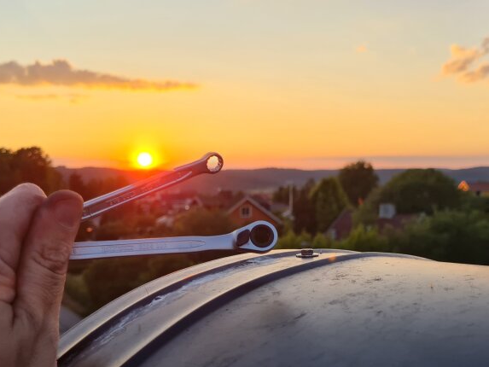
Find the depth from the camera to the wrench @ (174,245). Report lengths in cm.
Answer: Around 53.7 centimeters
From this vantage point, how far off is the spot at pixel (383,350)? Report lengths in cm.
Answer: Around 48.7 centimeters
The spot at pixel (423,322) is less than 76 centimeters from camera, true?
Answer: Yes
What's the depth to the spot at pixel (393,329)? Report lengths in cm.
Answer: Around 49.6 centimeters
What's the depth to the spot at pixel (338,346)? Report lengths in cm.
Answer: Around 49.2 centimeters
